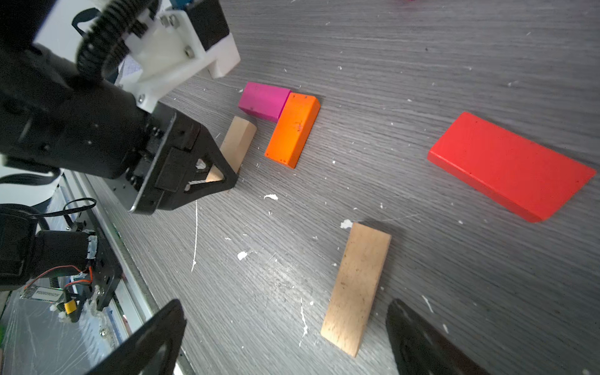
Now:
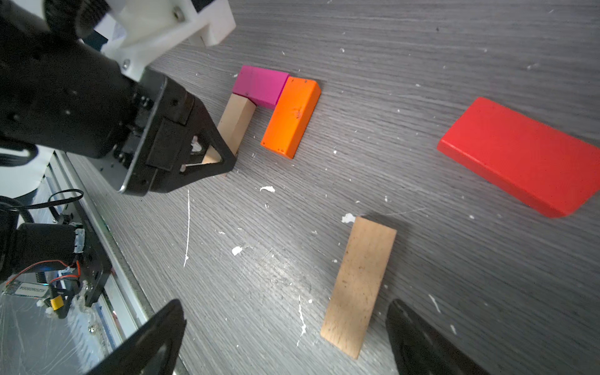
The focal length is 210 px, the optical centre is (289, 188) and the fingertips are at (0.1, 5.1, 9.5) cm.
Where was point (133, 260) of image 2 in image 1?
[143, 266]
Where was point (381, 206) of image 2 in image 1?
[376, 212]
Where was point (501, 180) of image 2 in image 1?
[485, 188]
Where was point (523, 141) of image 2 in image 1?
[503, 152]
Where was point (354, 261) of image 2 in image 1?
[352, 264]
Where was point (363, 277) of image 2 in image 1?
[360, 279]
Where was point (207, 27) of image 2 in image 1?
[214, 63]
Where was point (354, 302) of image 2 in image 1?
[352, 303]
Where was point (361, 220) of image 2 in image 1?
[358, 226]
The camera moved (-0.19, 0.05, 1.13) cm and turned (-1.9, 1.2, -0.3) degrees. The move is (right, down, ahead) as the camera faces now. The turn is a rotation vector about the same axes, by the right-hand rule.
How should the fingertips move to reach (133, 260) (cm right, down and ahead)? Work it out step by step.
Match in image 1: (143, 266)
Lens distortion: small
With the camera's turn undone = (143, 266) rotated by (1.9, -1.2, 0.3) degrees = (138, 258)
Parallax in x = 138 − 133 = 5 px, too small to triangulate
Estimated depth ≈ 26.8 cm
Right of the camera ≈ -19.8 cm
Down from the camera ≈ 8.6 cm
From the fingertips = (right, down, depth) − fingertips = (-19.8, 8.6, 26.8) − (0.1, 5.1, 9.5) = (-19.9, 3.5, 17.3) cm
Between the fingers? no
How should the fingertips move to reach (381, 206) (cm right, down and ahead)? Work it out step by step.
Match in image 1: (376, 212)
Lens distortion: small
With the camera's turn undone = (376, 212) rotated by (1.9, -1.2, 0.3) degrees = (371, 205)
Parallax in x = 371 − 381 = -10 px
Pixels from centre = 371 − 289 = 82 px
Depth = (focal length × move right − pixels from centre × move ahead) ÷ parallax = (210 × (-0.19) − 82 × 1.13) ÷ (-10) = (-39.9 − 92.66) ÷ (-10) = -132.56 ÷ (-10) = 13.3 cm
Right of the camera = (x − centre x) × depth ÷ focal length = (381 − 289) × 13.3 ÷ 210 = 5.8 cm
Down from the camera = (y − centre y) × depth ÷ focal length = (206 − 188) × 13.3 ÷ 210 = 1.1 cm
From the fingertips = (right, down, depth) − fingertips = (5.8, 1.1, 13.3) − (0.1, 5.1, 9.5) = (5.7, -4.0, 3.8) cm
Between the fingers? no
